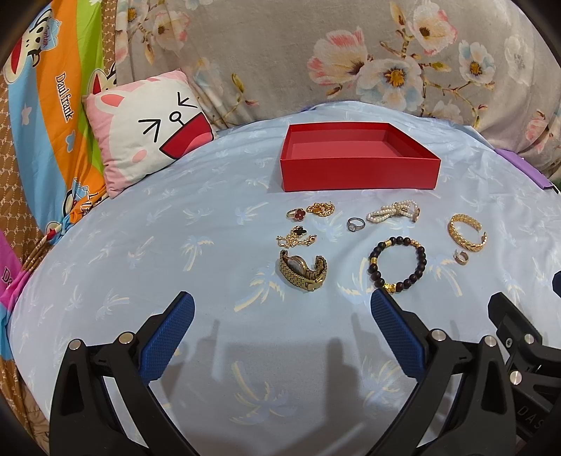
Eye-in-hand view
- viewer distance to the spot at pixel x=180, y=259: 22 centimetres
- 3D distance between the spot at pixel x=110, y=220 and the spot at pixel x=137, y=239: 14 centimetres
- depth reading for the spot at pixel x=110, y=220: 32 centimetres
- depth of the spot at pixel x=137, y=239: 26 centimetres
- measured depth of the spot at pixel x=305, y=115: 58 centimetres
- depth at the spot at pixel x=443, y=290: 14 centimetres
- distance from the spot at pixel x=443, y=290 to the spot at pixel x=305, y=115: 59 centimetres
